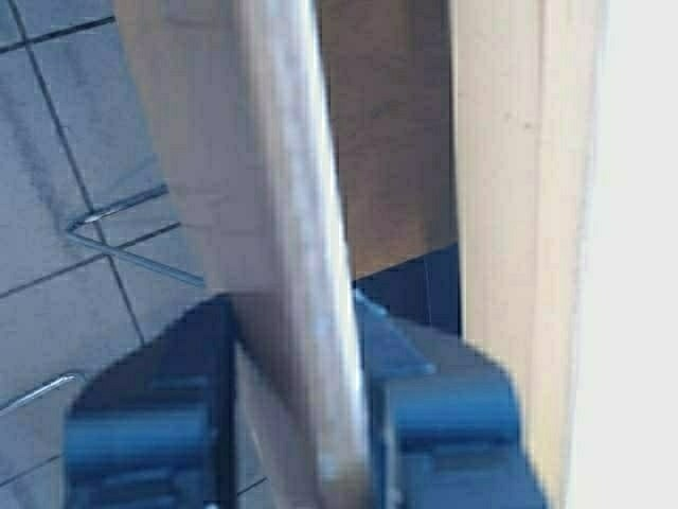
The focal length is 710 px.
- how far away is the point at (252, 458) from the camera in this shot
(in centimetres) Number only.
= 112.6
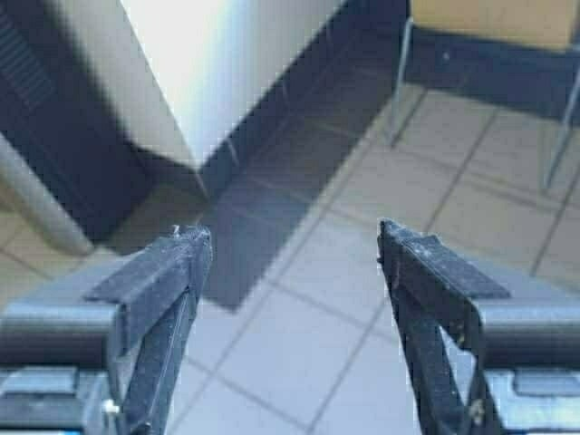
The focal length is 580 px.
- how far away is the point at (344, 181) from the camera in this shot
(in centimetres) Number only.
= 169.2
